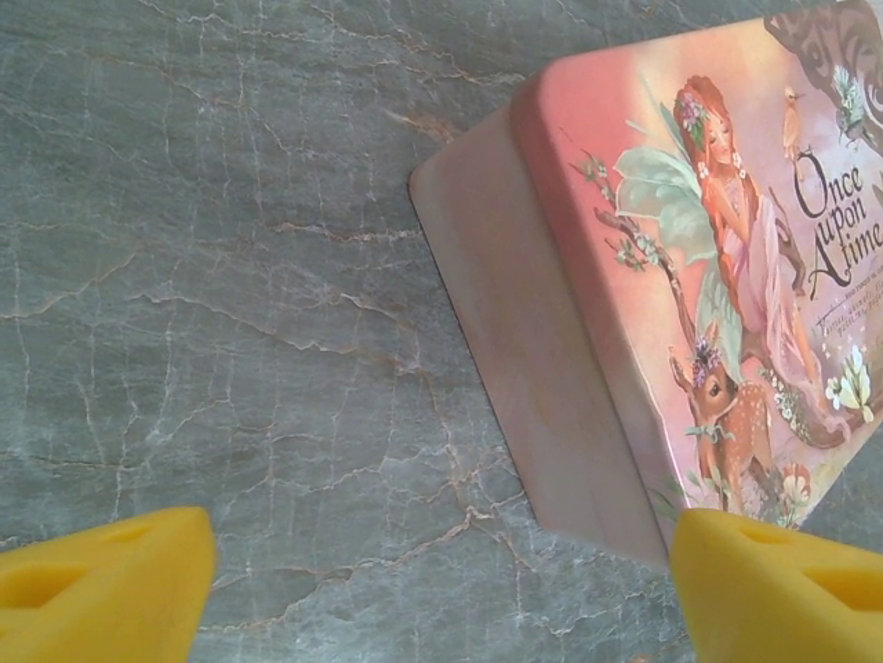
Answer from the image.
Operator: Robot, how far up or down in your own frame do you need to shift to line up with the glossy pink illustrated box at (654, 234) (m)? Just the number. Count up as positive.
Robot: +0.027
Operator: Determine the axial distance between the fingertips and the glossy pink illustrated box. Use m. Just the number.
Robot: 0.094
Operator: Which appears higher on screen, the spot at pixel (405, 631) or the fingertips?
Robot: The fingertips
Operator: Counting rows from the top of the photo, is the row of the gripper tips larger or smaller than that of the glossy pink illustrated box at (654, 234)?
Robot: Larger
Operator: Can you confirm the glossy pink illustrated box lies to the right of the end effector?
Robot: Yes
